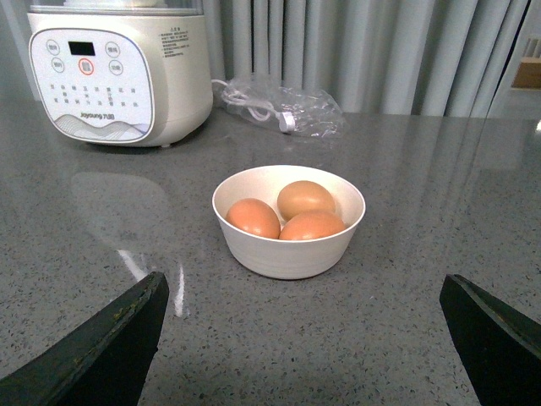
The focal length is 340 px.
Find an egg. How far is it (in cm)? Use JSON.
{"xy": [250, 215], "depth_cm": 25.6}
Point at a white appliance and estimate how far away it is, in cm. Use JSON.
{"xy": [121, 68], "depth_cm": 38.9}
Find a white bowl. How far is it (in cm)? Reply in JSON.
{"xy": [275, 258], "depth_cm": 23.3}
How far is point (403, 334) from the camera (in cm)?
21.2
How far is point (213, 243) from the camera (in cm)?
29.4
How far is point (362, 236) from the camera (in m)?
0.307
